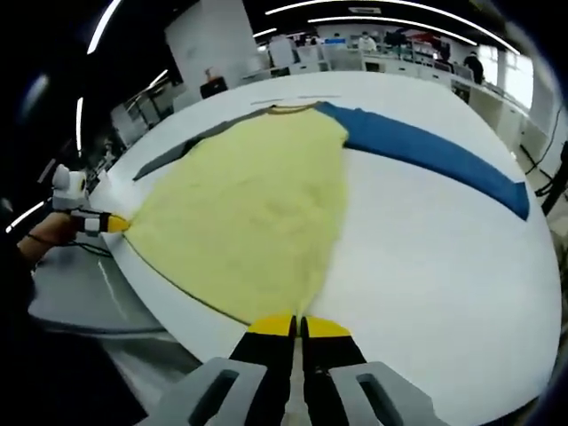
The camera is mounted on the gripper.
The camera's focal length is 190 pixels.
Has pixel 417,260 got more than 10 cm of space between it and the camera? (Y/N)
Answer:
Y
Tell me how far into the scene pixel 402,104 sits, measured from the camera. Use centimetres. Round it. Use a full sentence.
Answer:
In camera coordinates, pixel 402,104 has a depth of 31 cm.
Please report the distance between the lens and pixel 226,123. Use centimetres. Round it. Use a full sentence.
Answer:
Pixel 226,123 has a depth from the camera of 41 cm.
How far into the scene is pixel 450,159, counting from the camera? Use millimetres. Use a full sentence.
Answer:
The camera sees pixel 450,159 at a depth of 180 mm.
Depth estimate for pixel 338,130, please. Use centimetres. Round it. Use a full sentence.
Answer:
The camera sees pixel 338,130 at a depth of 25 cm.
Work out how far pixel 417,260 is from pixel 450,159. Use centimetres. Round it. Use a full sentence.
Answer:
Taking depth into account, pixel 417,260 and pixel 450,159 are 17 cm apart.
